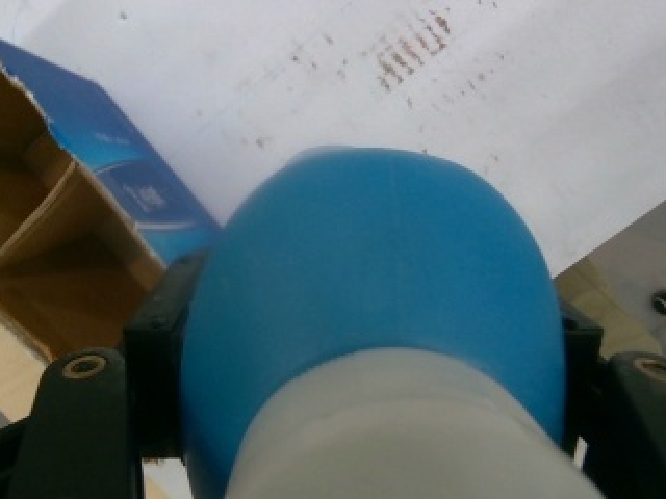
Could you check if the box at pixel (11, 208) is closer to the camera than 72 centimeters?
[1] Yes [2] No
[1] Yes
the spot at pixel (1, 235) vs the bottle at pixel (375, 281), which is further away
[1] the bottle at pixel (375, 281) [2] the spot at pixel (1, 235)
[2] the spot at pixel (1, 235)
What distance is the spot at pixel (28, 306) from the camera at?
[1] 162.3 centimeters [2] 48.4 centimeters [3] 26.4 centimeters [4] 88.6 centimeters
[3] 26.4 centimeters
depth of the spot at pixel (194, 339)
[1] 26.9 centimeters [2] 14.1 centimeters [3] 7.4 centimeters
[3] 7.4 centimeters
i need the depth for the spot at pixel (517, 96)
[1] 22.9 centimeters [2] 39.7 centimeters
[2] 39.7 centimeters
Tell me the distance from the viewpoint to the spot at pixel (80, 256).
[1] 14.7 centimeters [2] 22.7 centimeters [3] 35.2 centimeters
[3] 35.2 centimeters
